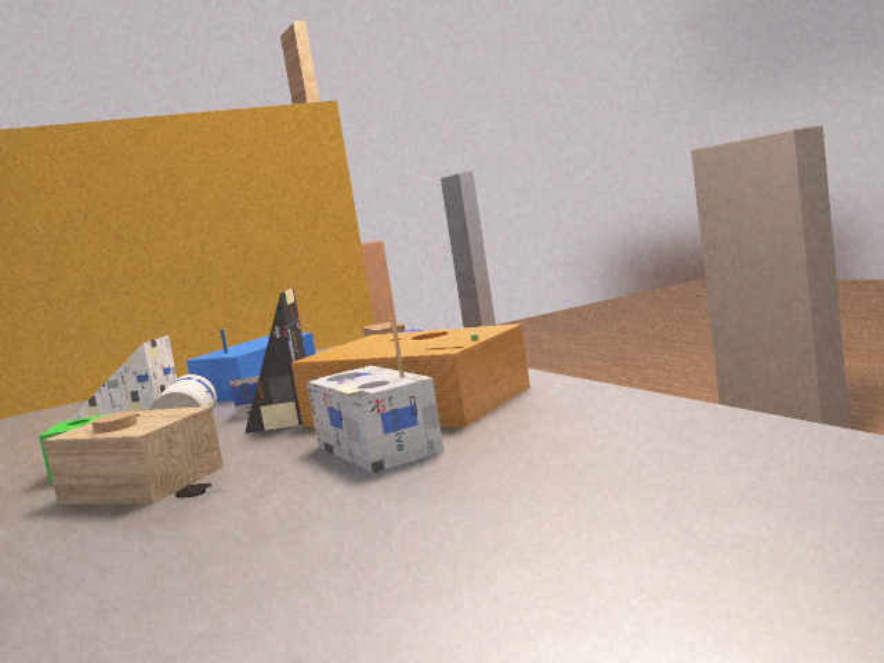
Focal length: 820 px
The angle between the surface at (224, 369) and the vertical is 0°.
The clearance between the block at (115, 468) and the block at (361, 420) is 93 millimeters.
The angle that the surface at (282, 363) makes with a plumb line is 0°.
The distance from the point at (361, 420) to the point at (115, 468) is 224 millimeters.
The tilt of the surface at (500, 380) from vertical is 0°.
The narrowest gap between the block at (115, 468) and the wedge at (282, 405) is 117 millimeters.
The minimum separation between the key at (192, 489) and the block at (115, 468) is 6 millimeters.
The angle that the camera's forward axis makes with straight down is 82°.
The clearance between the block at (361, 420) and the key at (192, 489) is 106 millimeters.
